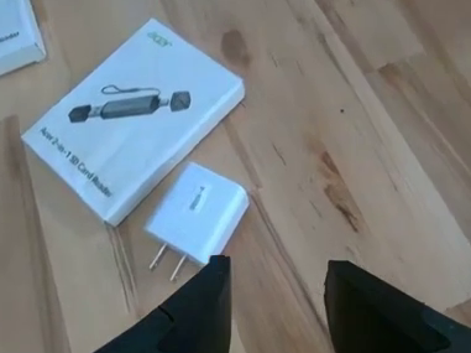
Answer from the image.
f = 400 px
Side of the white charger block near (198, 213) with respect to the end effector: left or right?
Left.
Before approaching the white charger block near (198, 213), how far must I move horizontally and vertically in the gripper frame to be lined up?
3.5 centimeters left, then 2.2 centimeters down.
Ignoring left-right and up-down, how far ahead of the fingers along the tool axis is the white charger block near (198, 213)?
9.6 centimeters.
